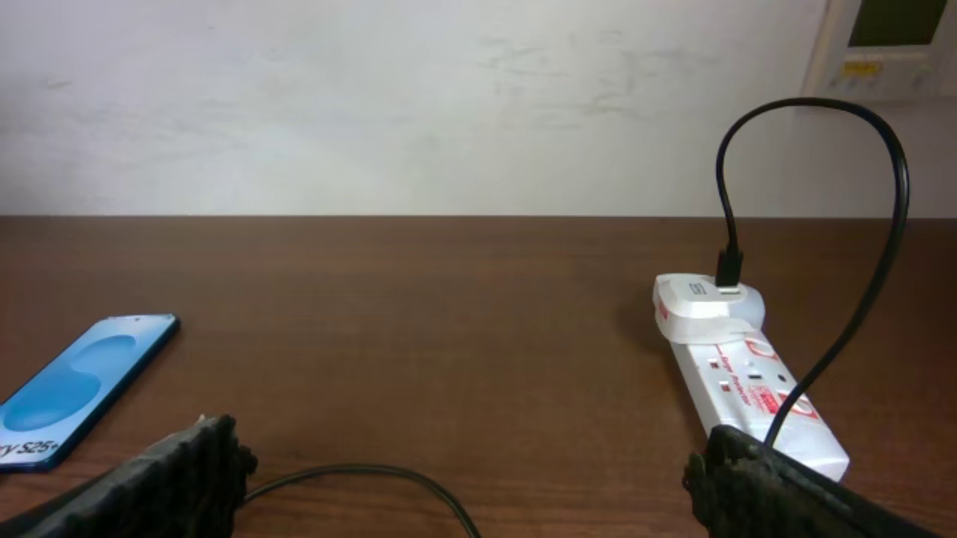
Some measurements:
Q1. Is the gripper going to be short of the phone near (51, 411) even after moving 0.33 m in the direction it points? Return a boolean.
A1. false

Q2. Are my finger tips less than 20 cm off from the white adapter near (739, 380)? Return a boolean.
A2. false

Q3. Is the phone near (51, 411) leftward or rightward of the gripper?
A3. left

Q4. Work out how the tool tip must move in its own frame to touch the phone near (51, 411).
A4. left by 0.292 m, down by 0.156 m and forward by 0.185 m

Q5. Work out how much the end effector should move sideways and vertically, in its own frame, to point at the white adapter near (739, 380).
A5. right by 0.173 m and down by 0.127 m

